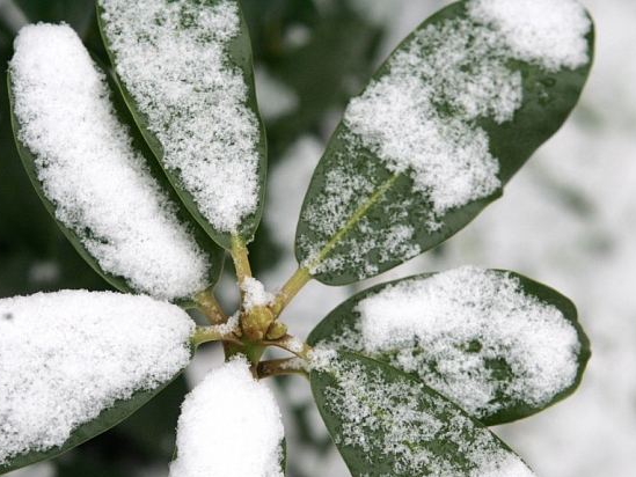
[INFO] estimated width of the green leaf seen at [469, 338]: 3 centimetres
